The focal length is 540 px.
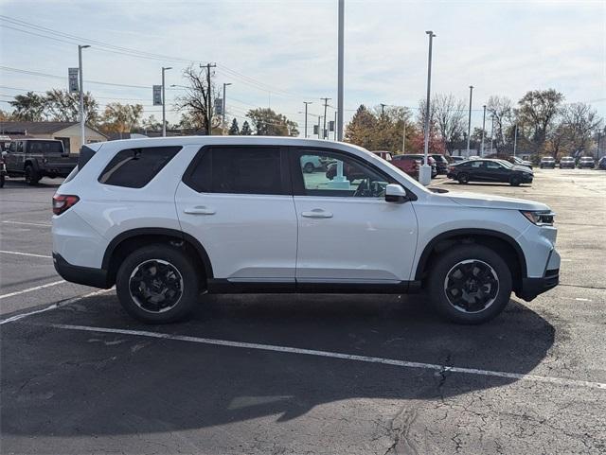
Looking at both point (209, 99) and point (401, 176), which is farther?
point (209, 99)

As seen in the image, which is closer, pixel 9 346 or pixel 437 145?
pixel 9 346

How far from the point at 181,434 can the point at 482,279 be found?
3328 mm

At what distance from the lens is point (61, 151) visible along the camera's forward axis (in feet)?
83.5

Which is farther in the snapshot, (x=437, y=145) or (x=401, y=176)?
(x=437, y=145)

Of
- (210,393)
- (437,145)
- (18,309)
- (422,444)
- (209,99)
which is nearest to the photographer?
(422,444)

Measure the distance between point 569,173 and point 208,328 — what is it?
60.1m

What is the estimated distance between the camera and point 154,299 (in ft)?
17.6

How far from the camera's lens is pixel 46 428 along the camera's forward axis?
343cm

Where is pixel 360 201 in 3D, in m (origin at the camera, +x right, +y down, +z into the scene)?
(0.55, -0.25, 5.19)

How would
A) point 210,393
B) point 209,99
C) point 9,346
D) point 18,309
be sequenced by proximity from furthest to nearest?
point 209,99 > point 18,309 > point 9,346 > point 210,393

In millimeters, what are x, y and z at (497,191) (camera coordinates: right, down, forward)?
(9502, -1757, 26203)

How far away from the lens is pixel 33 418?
11.6 ft

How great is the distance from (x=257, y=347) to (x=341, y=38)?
52.5ft

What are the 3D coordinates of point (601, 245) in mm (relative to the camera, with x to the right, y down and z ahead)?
(5815, 350, 10445)

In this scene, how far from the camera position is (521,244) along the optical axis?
17.3 ft

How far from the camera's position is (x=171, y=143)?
5.43 m

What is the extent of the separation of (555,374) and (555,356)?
418 mm

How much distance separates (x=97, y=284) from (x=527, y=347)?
13.7 feet

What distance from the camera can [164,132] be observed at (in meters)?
53.3

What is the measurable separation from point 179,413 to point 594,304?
504 centimetres

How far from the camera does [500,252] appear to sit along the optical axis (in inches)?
216

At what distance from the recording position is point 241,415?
3598 millimetres
